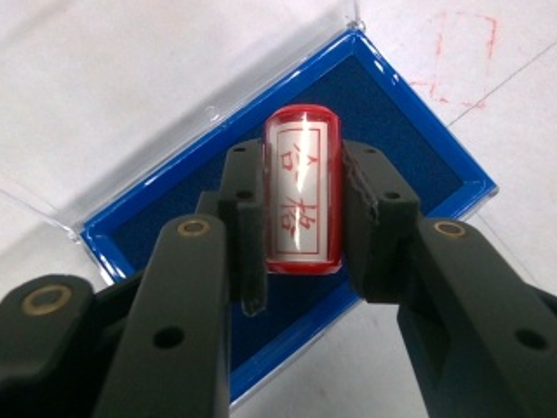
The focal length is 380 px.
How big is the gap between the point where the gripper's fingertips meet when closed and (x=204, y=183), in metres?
0.05

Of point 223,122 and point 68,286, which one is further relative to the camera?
point 223,122

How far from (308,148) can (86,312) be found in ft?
0.22

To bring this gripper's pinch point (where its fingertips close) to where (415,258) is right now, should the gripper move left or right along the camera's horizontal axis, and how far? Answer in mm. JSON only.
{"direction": "right", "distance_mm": 25}

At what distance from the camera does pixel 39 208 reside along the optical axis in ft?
0.50

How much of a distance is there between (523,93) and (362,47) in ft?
0.25

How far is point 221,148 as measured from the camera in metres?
0.14

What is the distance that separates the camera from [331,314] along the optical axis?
133 mm

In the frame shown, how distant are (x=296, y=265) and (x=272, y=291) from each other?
0.119 feet

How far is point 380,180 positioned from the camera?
0.296 feet

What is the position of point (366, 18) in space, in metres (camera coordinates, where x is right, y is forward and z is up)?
(0.039, 0.166, 0.084)

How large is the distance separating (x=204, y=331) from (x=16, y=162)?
145mm

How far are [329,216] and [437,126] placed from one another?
6.7 centimetres

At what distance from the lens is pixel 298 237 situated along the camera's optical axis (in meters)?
0.10

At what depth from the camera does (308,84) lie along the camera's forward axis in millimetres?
146

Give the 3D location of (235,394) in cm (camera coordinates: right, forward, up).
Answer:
(-1.5, 12.9, -6.4)

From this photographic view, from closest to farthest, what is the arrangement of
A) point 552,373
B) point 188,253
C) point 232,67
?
point 552,373 → point 188,253 → point 232,67

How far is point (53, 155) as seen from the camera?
0.16 metres

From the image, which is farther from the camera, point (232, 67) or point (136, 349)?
point (232, 67)

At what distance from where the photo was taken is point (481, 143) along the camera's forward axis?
0.16 metres

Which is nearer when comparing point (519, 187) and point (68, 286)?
point (68, 286)

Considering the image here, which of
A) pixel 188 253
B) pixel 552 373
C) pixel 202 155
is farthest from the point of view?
pixel 202 155

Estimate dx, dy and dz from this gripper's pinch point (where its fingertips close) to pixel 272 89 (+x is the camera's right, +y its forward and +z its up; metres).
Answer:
(-0.006, 0.035, 0.040)

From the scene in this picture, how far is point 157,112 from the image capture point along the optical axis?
159 millimetres

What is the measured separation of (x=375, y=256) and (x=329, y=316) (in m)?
0.05

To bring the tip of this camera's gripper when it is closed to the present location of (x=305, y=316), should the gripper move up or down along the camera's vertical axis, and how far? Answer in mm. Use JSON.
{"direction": "down", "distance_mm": 43}

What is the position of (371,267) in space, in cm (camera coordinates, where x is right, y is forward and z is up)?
(2.1, 8.7, -1.3)
